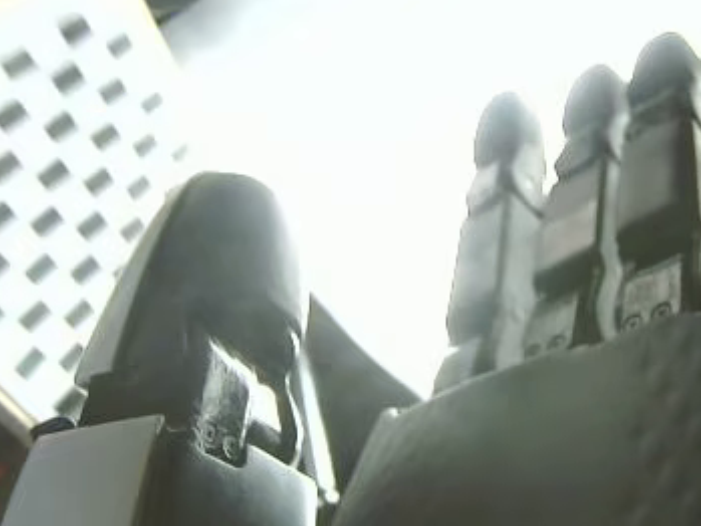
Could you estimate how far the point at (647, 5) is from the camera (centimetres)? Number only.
45.9

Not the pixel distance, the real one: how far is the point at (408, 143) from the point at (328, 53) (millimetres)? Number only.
112

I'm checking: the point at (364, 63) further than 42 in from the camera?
no

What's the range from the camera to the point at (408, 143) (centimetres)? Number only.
67.1

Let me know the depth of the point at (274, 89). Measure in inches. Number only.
28.4

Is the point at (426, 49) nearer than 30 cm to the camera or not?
no

